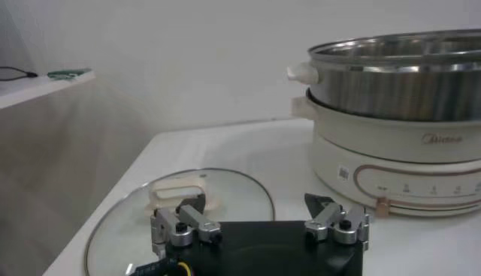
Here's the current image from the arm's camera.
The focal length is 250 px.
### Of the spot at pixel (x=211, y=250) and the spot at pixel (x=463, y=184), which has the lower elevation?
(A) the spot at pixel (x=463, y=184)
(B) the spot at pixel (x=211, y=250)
A

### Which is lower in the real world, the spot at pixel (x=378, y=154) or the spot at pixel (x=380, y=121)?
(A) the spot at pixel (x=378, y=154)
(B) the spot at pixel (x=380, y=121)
A

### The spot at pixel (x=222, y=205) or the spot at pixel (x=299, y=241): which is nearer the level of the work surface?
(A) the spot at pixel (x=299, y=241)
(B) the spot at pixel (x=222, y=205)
B

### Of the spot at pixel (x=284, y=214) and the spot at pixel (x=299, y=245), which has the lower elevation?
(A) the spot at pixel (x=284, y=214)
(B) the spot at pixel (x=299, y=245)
A

